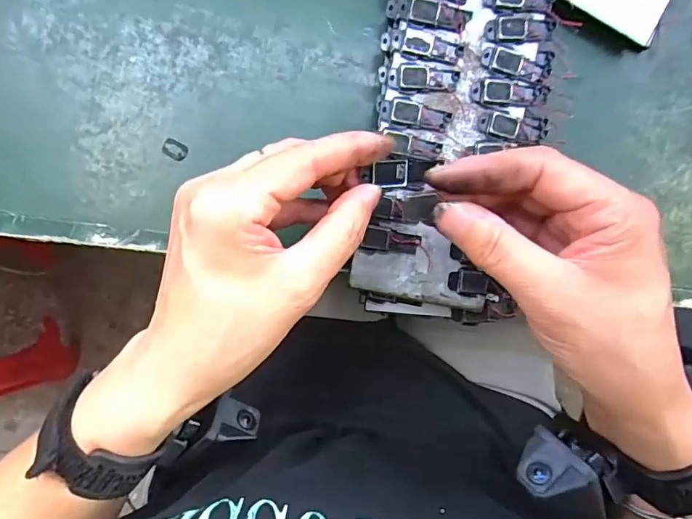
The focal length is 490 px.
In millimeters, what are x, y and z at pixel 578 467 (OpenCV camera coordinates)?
(106, 95, 221)

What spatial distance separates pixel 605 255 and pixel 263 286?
13.7 cm

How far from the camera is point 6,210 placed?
0.955 feet

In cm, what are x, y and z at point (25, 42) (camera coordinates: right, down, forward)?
(-18.8, -12.7, 28.7)

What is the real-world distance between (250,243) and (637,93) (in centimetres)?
28.0

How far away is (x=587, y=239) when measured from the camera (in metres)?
0.197

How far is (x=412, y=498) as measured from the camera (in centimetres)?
25.1

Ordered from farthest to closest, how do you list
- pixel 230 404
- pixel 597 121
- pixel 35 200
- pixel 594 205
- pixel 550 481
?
pixel 597 121 → pixel 35 200 → pixel 230 404 → pixel 550 481 → pixel 594 205

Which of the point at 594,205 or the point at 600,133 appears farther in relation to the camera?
the point at 600,133

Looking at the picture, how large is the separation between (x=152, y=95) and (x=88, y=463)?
204 mm

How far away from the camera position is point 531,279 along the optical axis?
197 millimetres

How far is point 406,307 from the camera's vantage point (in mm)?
294

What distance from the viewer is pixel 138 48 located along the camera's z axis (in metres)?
0.292

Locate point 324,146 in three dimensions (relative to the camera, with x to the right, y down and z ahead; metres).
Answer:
(-0.009, -0.047, 0.202)

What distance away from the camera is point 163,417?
0.207m

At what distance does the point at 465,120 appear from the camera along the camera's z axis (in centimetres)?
28.0

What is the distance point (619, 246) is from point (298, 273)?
0.128 meters

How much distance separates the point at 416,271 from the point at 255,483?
5.53 inches

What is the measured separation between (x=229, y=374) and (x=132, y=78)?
0.196 m

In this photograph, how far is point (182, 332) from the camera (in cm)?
19.7

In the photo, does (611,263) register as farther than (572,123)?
No

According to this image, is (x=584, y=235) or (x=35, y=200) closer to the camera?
(x=584, y=235)

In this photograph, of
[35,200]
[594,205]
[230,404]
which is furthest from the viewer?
[35,200]
